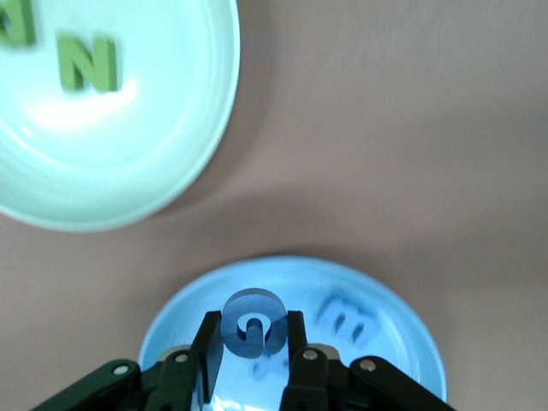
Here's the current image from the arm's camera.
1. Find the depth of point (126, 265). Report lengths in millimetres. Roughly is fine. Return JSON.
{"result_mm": 227}
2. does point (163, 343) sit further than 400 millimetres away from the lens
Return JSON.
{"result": false}
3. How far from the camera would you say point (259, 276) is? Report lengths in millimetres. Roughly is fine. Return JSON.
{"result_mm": 210}
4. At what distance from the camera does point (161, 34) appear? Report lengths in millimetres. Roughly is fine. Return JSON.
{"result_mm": 187}
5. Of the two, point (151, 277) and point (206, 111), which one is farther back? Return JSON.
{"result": "point (151, 277)"}
